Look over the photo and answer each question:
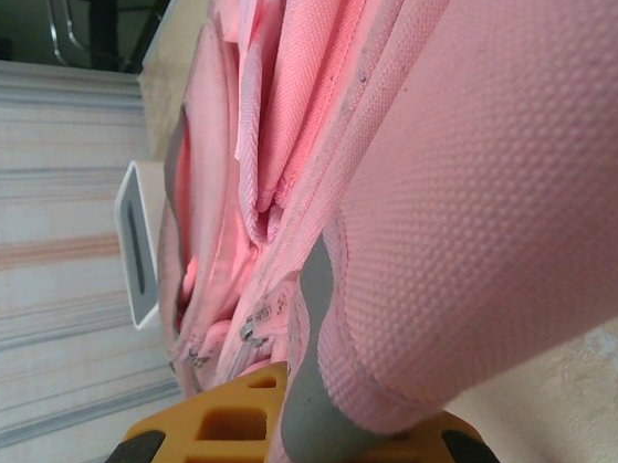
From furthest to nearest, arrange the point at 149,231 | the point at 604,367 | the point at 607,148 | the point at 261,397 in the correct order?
1. the point at 149,231
2. the point at 604,367
3. the point at 261,397
4. the point at 607,148

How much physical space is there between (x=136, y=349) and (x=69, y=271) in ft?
0.460

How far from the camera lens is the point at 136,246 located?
0.520 metres

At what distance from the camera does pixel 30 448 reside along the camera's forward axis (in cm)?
51.8

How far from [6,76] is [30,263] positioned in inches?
10.05

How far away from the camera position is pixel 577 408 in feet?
0.619

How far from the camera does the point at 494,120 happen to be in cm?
4.8

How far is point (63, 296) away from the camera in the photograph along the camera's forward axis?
1.848ft

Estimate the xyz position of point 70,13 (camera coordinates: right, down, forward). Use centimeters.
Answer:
(-136.9, -124.9, 242.3)

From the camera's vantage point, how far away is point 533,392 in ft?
0.670

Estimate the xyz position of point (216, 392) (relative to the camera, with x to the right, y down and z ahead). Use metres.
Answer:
(-0.016, 0.028, 0.076)

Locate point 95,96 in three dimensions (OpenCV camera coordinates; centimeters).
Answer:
(-31.5, -19.9, 62.9)

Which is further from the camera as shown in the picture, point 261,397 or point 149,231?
point 149,231

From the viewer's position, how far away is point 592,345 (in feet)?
0.593

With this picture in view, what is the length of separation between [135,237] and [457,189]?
20.62 inches

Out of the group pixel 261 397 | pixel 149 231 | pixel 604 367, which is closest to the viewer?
pixel 261 397

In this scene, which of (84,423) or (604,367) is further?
(84,423)

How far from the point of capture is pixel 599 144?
4.3cm

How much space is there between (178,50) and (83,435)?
0.504 meters

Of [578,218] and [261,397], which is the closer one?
[578,218]

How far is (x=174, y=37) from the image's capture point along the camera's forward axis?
538mm

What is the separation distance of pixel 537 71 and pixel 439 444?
1.96 inches

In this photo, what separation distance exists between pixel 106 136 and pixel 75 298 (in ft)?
0.778
